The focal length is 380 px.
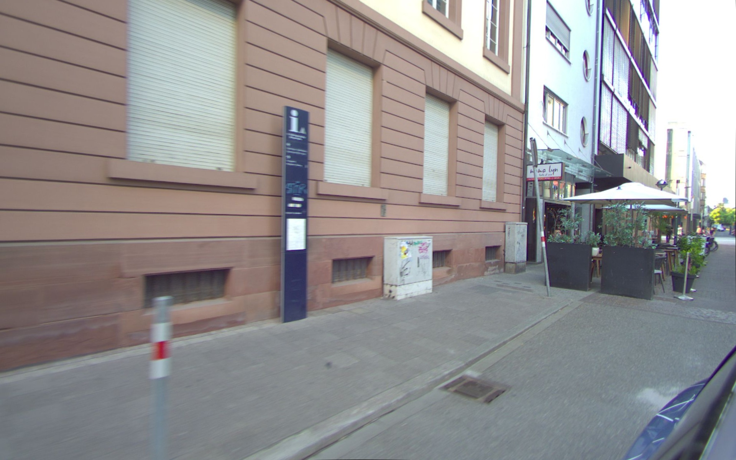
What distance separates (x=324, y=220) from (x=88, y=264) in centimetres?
308

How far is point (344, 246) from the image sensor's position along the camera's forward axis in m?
6.21

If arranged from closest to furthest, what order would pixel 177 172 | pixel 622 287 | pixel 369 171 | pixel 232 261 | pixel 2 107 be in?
pixel 2 107
pixel 177 172
pixel 232 261
pixel 369 171
pixel 622 287

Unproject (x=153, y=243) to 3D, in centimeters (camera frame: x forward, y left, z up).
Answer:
(412, 227, -18)

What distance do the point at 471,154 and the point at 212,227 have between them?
21.9 ft

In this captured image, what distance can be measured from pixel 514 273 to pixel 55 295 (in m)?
9.84

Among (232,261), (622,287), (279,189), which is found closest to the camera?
(232,261)

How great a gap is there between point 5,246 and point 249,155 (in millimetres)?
2546

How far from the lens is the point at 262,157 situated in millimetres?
5121

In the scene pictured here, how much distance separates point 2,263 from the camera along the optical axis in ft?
10.6

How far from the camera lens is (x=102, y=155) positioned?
3.81 m

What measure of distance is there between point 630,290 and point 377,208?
5.53m

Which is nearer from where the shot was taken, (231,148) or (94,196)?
(94,196)

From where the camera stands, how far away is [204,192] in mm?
4581

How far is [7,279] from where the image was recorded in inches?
128

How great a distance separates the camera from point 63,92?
3.56 meters

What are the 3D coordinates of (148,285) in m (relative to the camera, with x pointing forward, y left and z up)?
(4.31, 2.43, -0.65)

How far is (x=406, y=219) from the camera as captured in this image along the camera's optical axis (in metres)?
7.49

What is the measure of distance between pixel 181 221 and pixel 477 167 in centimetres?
729

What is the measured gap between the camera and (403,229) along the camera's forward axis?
745 centimetres

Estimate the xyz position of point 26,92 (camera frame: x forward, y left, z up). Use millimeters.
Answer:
(3362, 2976, 1128)

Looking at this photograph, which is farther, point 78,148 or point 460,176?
point 460,176

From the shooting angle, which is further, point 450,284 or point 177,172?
point 450,284
